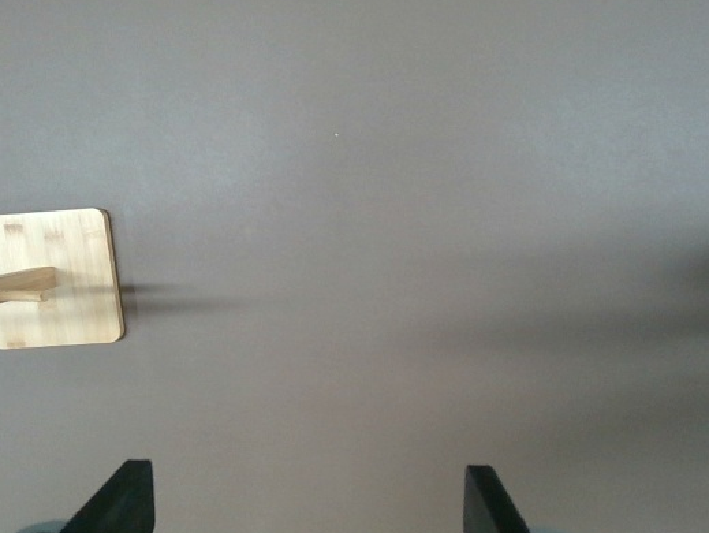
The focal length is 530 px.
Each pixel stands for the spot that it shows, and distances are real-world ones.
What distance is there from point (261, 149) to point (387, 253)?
0.186 meters

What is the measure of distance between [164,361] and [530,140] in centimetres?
50.3

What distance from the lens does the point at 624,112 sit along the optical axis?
60.9 centimetres

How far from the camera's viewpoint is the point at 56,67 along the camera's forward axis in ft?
1.941

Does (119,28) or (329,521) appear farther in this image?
(329,521)

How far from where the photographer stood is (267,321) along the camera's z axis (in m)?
0.630

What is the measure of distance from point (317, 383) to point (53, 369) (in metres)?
0.325

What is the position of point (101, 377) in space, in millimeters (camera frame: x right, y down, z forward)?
(-311, 137, 635)

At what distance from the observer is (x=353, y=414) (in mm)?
646

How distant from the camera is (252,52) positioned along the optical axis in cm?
59.4

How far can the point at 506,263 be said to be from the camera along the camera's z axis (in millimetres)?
627

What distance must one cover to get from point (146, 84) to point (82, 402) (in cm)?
38.9

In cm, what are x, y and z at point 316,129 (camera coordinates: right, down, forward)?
(-4.3, -15.4, 60.4)

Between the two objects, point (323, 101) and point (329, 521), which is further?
point (329, 521)

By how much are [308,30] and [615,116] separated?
0.357 meters

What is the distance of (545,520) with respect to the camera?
0.667 m

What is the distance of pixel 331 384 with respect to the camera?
25.23 inches

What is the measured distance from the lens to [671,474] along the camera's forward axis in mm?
662

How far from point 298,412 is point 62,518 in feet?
1.125

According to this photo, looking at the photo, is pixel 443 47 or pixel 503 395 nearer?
pixel 443 47

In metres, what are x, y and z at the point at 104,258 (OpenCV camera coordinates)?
(-0.291, -0.009, 0.609)
